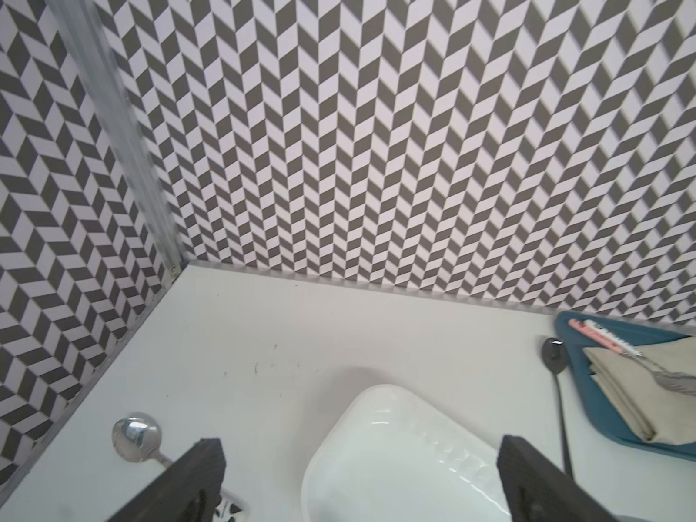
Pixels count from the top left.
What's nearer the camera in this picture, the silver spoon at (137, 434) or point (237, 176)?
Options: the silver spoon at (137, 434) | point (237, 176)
the silver spoon at (137, 434)
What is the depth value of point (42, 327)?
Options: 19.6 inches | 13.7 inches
13.7 inches
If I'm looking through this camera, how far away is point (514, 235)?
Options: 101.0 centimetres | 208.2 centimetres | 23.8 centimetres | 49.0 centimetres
49.0 centimetres
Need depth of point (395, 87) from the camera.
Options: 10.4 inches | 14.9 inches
14.9 inches
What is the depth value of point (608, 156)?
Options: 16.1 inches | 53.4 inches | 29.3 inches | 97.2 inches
16.1 inches
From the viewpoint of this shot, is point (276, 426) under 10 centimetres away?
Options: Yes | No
No
